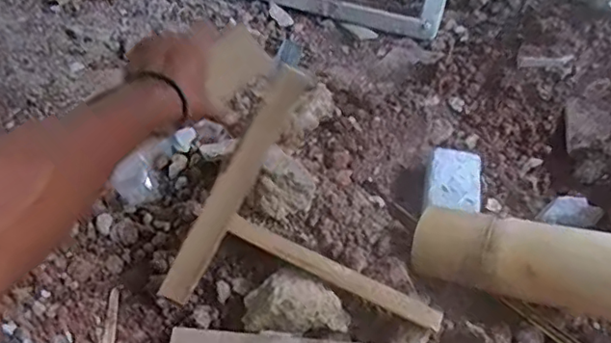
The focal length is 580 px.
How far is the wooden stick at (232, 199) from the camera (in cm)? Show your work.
Edge pixels: (297, 69), (169, 299)
Physical span ≈ 30.6 cm
Span in the image = √((297 − 169)² + (299 − 69)²) = 263 px
Depth = focal length × physical span ÷ span in the image = 580 × 30.6 ÷ 263 = 67.5 cm
